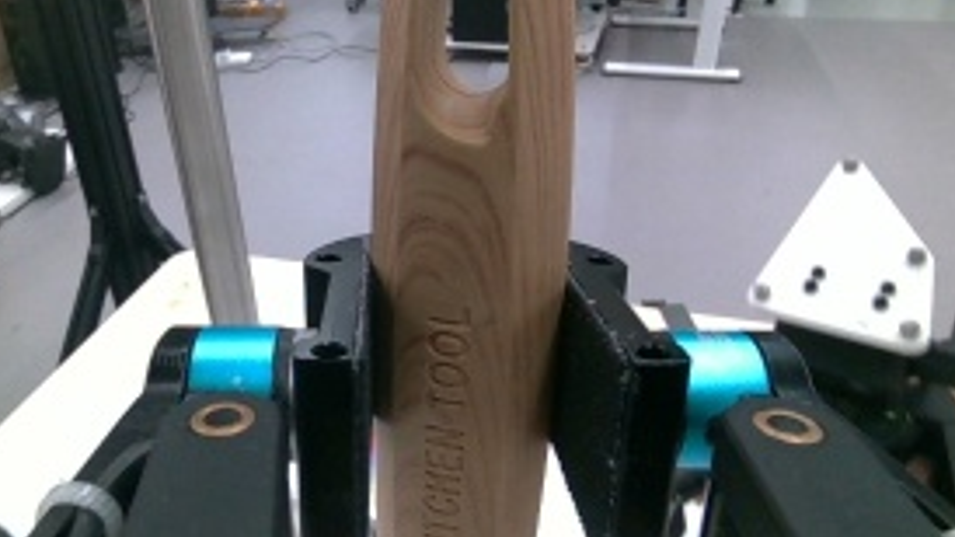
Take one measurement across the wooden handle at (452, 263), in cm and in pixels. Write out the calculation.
Physical size ≈ 2.3 cm
Endpoints: (375, 260), (563, 268)
Apparent size = sqrt((563 - 375)^2 + (268 - 260)^2) = 188 px
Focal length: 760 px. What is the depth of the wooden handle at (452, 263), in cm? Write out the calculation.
Depth = focal length * physical size / apparent size = 760 * 2.3 / 188 = 9.3 cm
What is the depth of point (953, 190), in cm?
206.5
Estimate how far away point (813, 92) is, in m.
2.732
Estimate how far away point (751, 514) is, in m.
0.063
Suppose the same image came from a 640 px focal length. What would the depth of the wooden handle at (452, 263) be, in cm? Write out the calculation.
Depth = focal length * physical size / apparent size = 640 * 2.3 / 188 = 7.8 cm
